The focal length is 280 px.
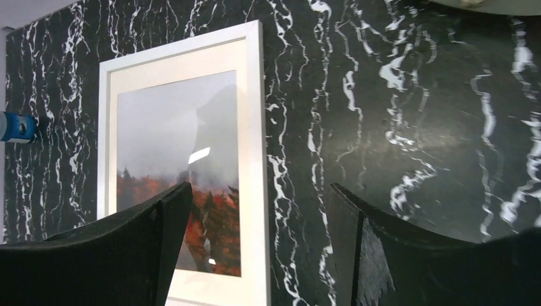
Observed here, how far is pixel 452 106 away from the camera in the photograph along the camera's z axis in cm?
31.2

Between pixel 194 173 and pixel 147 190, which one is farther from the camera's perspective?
pixel 147 190

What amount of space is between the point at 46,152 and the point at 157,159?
323 mm

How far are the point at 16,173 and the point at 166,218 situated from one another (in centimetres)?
76.0

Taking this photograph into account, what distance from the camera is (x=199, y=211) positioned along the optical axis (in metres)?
0.43

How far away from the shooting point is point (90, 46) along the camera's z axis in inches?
22.18

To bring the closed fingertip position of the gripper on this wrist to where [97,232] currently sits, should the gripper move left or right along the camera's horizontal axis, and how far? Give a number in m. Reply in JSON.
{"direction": "left", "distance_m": 0.042}

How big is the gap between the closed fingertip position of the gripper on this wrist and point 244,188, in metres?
0.26

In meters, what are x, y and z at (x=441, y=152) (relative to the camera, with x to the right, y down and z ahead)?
(0.195, -0.004, 0.314)

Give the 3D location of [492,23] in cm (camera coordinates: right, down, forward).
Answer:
(24.5, -14.6, 30.2)

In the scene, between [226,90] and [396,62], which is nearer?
[396,62]

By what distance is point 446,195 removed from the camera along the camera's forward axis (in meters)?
0.31

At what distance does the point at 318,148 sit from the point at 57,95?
58.5cm

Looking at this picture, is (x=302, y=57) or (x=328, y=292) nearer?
(x=328, y=292)

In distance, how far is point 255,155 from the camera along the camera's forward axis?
1.303ft

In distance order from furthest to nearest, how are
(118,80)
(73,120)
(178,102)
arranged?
1. (73,120)
2. (118,80)
3. (178,102)

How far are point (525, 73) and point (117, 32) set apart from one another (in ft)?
2.09

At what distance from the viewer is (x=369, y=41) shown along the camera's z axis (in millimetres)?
351

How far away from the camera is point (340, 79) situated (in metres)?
0.36

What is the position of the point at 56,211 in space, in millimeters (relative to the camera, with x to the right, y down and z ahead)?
(-450, 116, 574)

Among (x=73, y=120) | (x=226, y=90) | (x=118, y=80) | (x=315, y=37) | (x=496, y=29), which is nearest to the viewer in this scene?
(x=496, y=29)

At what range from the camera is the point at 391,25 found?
13.47 inches

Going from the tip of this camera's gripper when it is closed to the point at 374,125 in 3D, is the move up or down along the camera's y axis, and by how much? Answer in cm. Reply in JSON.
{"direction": "up", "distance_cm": 5.6}

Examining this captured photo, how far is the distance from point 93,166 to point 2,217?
0.33 meters

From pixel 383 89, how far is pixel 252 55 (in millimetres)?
190

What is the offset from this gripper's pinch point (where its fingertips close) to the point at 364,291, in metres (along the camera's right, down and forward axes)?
(0.039, 0.027, -0.059)

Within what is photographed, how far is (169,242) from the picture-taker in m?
0.12
